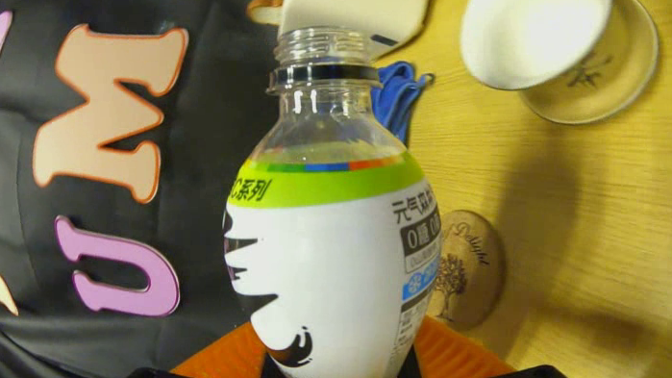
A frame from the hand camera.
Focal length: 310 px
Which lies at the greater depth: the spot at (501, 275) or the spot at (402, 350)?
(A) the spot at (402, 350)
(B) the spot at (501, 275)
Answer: (B)
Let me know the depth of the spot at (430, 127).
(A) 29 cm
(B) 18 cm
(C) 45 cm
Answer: (A)
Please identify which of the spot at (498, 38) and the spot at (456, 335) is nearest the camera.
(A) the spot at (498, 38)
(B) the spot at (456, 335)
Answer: (B)
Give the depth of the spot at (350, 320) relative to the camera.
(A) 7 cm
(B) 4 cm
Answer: (A)
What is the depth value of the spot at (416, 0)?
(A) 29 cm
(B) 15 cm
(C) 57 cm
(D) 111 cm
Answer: (A)
